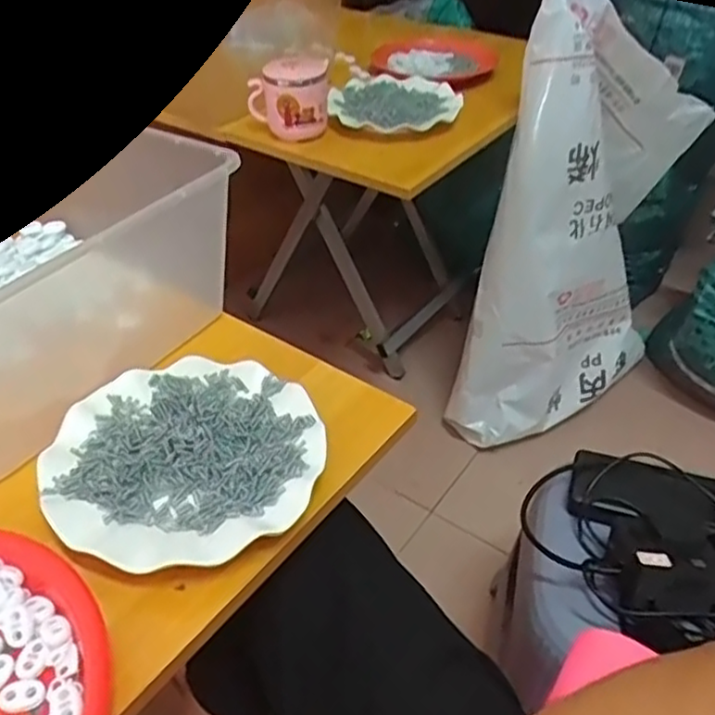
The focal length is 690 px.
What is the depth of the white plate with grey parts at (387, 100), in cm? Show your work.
Edges: (327, 104), (463, 104)
Actual span ≈ 18.5 cm
Span in pixels = 463 - 327 = 136 px
Distance = focal length × actual span / span in pixels = 690 × 18.5 / 136 = 93.9 cm
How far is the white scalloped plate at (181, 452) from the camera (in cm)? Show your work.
Edges: (36, 461), (326, 461)
Actual span ≈ 19.9 cm
Span in pixels = 326 - 36 = 290 px
Distance = focal length × actual span / span in pixels = 690 × 19.9 / 290 = 47.3 cm
